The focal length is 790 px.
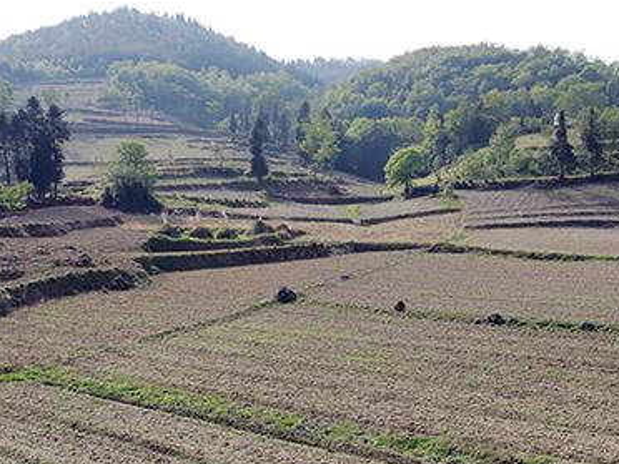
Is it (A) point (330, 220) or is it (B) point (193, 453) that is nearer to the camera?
(B) point (193, 453)

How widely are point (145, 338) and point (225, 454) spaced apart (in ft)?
43.8

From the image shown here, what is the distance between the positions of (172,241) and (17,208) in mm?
18340

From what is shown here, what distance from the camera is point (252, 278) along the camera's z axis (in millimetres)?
46075

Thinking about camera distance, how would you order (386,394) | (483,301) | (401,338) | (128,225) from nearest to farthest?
(386,394) → (401,338) → (483,301) → (128,225)

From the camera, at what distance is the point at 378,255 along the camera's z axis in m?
53.8

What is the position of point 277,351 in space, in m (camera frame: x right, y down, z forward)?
(-1.16, 4.38, 28.92)

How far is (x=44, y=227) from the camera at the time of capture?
58234mm

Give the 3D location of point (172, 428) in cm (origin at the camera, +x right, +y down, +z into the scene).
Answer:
(-367, 529, 2152)

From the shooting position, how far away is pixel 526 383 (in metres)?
23.2

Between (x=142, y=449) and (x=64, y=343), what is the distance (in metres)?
12.7

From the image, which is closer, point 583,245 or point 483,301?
point 483,301

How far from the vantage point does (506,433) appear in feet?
63.0

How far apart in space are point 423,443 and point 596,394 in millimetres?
5924

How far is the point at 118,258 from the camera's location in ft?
159

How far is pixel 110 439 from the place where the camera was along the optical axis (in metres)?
21.0

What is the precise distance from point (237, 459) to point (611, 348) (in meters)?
14.4

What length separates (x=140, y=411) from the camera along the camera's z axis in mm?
23126

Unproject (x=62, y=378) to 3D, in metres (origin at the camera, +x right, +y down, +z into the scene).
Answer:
(-8.07, 4.84, 26.78)

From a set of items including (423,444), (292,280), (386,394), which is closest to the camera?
(423,444)

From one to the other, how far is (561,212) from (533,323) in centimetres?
3916

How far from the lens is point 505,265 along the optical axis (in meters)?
46.1

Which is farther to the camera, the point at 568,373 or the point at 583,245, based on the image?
the point at 583,245
